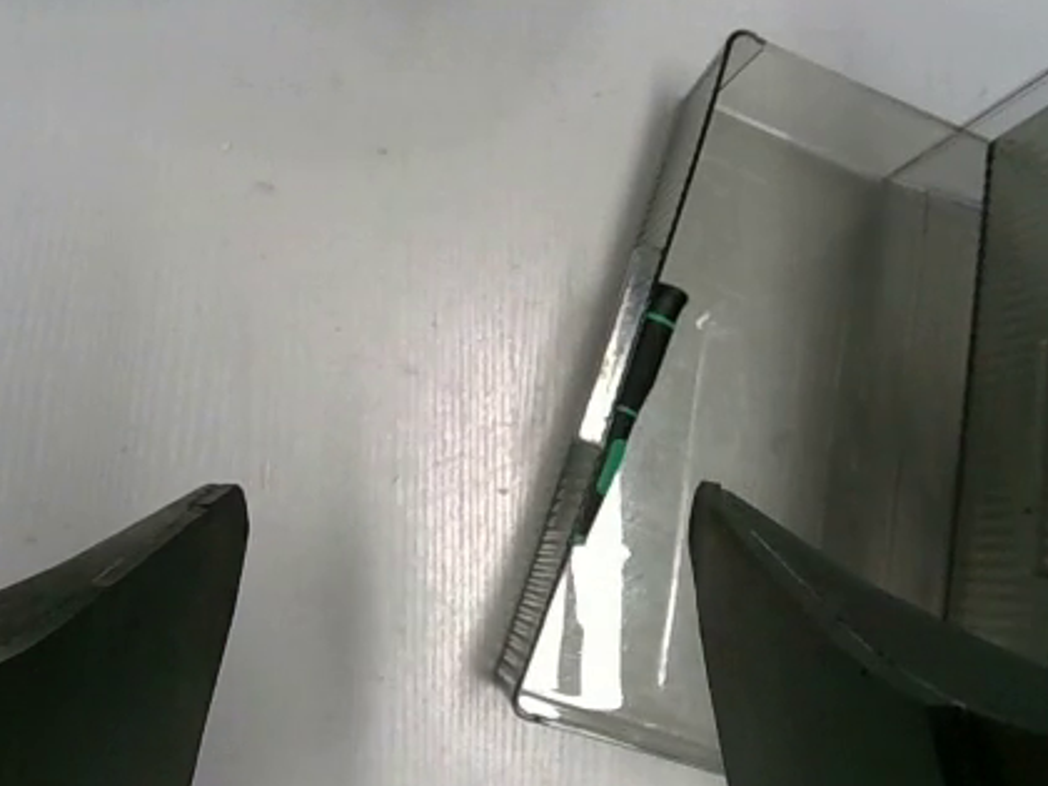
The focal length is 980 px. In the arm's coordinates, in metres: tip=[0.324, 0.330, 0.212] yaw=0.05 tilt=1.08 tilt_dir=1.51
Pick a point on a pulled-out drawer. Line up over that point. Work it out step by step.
Pulled-out drawer: at (807, 165)
Spot straight below the gripper: (373, 549)
Error right in the image ≈ 0.166 m
Error up in the image ≈ 0.154 m
Image right, in the arm's axes = (cos(yaw), sin(yaw)) = (cos(0.05), sin(0.05)) = (0.999, 0.050)
Image up, in the arm's axes = (-sin(yaw), cos(yaw)) = (-0.050, 0.999)
Move = error right × image right + error up × image up = 0.166 × (0.999, 0.050) + 0.154 × (-0.050, 0.999) = (0.158, 0.162) m
Goal = tip + move = (0.324, 0.330) + (0.158, 0.162) = (0.482, 0.492) m
Distance to move = √(0.158² + 0.162²) = 0.226 m
Already lined up (within 0.02 m)? 0.226 ≥ 0.02, so no
